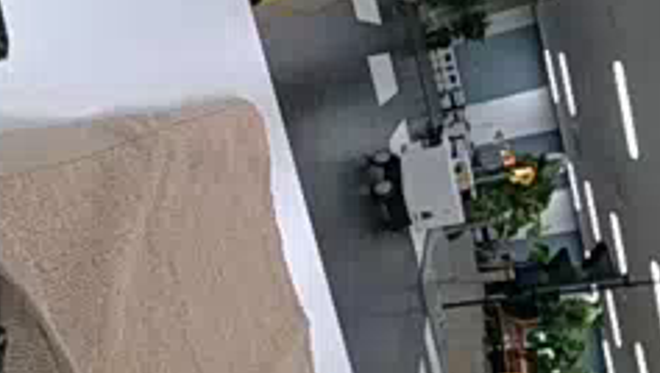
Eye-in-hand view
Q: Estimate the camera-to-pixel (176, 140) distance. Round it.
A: 0.4 m
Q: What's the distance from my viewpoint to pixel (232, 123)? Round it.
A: 0.5 m
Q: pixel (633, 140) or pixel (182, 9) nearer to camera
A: Pixel (182, 9)
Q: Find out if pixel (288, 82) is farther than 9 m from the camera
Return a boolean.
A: False
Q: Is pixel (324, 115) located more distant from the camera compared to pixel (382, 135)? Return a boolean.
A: False
